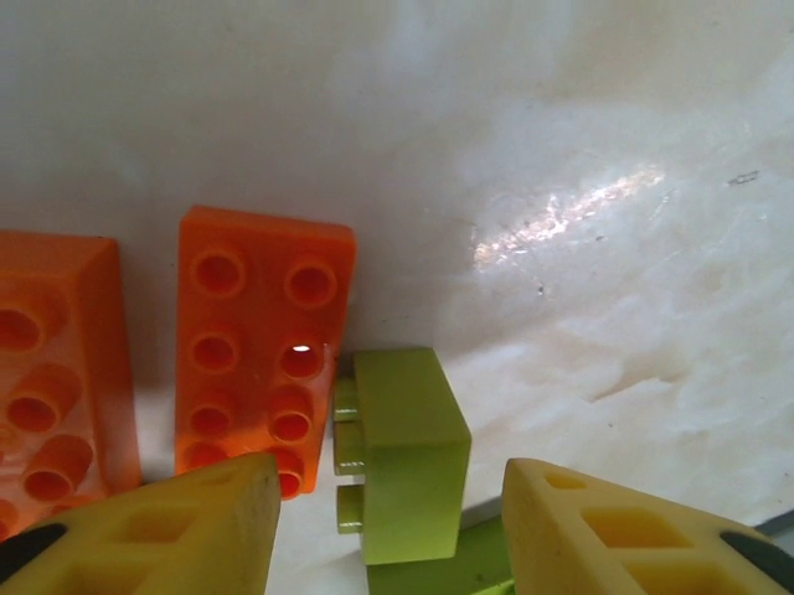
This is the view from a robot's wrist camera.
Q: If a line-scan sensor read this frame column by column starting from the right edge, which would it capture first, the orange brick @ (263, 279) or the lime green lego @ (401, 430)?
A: the lime green lego
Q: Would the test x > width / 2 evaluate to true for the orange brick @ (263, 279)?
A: no
